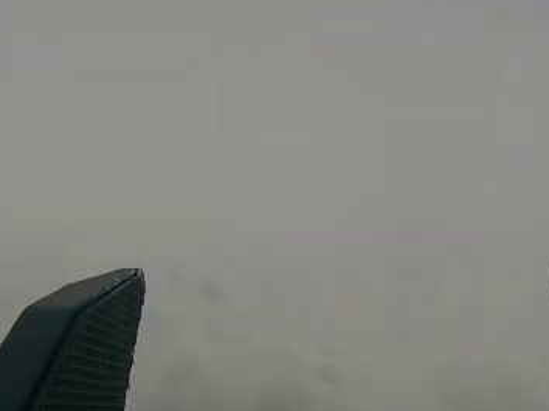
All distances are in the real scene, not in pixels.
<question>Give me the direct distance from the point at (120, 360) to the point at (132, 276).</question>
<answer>0.5in.</answer>
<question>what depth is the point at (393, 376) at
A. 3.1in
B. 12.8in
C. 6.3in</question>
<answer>C</answer>
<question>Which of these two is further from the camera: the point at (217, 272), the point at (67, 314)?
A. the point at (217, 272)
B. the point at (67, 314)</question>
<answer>A</answer>
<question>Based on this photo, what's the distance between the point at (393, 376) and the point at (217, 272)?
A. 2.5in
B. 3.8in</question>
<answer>A</answer>
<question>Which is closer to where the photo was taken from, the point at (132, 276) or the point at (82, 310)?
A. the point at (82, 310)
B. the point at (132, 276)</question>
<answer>A</answer>
